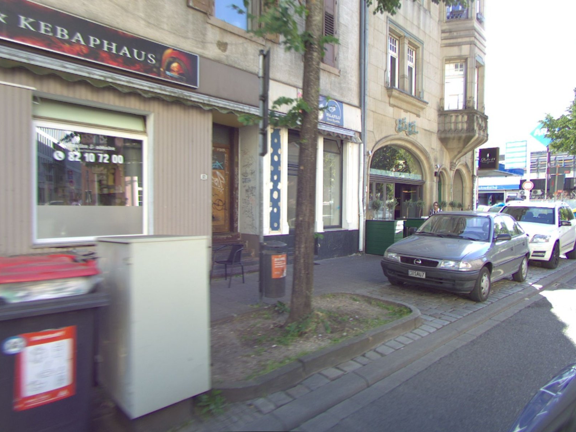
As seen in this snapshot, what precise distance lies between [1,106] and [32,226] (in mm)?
1720

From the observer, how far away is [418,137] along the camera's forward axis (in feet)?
44.6

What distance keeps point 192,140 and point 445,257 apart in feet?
16.1

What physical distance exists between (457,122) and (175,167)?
1234cm

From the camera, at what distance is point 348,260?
947 cm

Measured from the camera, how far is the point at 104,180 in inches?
305

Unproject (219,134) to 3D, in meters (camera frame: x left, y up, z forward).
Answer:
(1.68, 1.92, 8.60)

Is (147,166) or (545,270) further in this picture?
(545,270)

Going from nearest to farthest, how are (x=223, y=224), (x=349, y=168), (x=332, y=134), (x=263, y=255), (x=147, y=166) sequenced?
1. (x=263, y=255)
2. (x=147, y=166)
3. (x=223, y=224)
4. (x=332, y=134)
5. (x=349, y=168)

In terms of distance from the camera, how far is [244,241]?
852cm

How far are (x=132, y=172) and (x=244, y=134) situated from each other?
116 inches

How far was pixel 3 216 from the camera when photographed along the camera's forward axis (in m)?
4.80

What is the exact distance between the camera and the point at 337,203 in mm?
10879

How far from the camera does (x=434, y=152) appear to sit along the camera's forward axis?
14.6 m

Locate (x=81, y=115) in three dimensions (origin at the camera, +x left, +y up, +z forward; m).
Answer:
(3.49, 1.63, 5.79)

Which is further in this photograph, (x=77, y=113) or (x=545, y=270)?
(x=545, y=270)

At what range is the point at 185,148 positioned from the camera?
674cm

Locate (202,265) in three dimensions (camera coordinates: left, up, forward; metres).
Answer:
(1.72, -0.96, 7.10)

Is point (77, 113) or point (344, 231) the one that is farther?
point (344, 231)

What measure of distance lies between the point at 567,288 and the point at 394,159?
37.2ft

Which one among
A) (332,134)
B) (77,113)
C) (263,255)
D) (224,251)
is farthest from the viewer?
(332,134)

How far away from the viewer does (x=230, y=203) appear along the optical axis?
8.87 metres

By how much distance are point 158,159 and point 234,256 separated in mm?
2260
